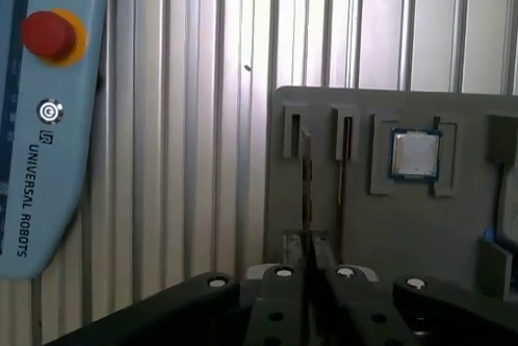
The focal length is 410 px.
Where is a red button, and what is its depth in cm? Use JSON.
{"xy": [49, 35], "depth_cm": 25.2}
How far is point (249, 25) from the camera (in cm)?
30.4
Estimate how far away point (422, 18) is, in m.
0.303
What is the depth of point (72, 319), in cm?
31.9
